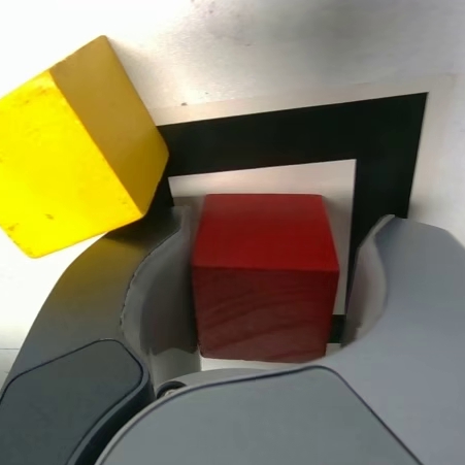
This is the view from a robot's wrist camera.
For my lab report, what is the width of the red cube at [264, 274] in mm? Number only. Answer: 39
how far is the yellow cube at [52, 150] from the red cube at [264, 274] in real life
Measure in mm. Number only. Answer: 63
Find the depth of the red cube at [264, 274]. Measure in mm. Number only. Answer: 109
